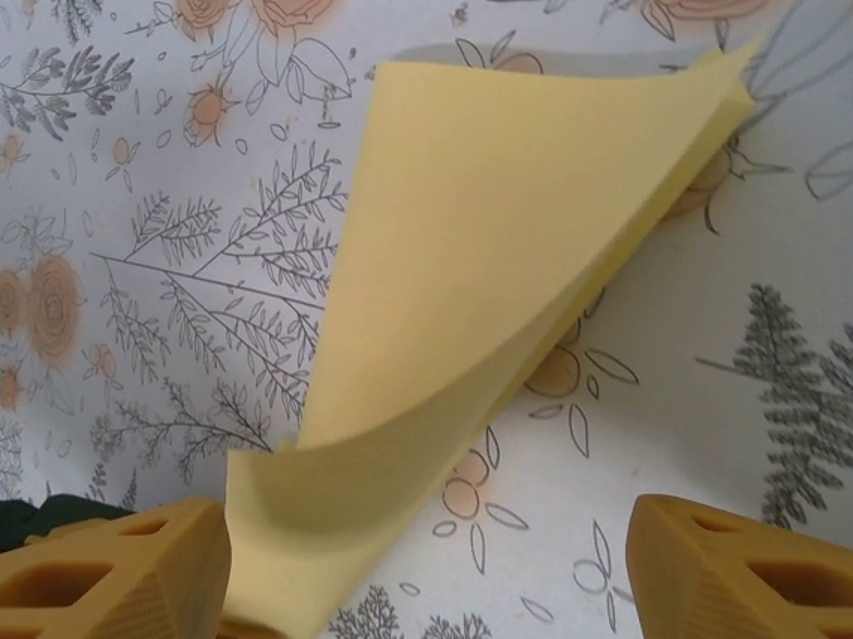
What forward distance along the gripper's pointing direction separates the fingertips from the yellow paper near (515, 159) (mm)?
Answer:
Approximately 47 millimetres
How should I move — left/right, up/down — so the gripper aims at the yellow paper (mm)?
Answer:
17 millimetres to the right and 48 millimetres up
